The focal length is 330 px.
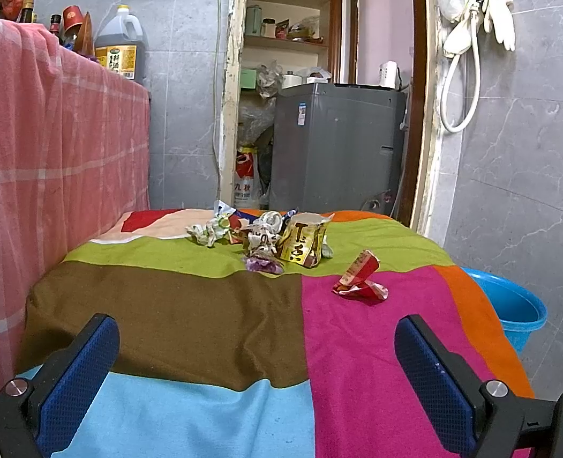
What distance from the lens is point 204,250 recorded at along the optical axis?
1.304ft

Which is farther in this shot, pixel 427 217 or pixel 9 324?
pixel 427 217

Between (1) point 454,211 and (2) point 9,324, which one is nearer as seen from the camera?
(2) point 9,324

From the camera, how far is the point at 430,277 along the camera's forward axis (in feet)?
1.135

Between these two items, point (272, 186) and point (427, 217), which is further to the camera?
point (272, 186)

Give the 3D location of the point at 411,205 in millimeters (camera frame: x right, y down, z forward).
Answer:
(492, -87, 1171)

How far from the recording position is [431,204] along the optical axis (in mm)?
1124

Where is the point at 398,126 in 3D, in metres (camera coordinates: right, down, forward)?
(0.549, -0.471, 1.411)

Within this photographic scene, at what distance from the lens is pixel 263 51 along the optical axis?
201.7 cm

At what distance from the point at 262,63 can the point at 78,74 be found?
199.4 centimetres

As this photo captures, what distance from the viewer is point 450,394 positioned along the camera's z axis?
71 millimetres

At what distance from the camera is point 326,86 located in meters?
1.269

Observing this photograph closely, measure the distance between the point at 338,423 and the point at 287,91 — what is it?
1.556m

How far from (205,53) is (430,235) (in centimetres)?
99.5

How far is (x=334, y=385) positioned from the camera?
0.204 m

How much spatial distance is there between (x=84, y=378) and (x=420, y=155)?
121.9cm

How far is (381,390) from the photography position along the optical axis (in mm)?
196

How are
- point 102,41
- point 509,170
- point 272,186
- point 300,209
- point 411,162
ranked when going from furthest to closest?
1. point 272,186
2. point 300,209
3. point 411,162
4. point 509,170
5. point 102,41

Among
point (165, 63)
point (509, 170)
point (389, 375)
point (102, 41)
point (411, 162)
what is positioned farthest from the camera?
point (411, 162)

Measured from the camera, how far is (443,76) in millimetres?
977

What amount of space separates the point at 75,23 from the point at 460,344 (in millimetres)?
1024

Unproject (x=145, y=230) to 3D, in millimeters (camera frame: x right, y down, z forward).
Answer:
(-183, 3, 419)

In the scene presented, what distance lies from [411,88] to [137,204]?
1.054m
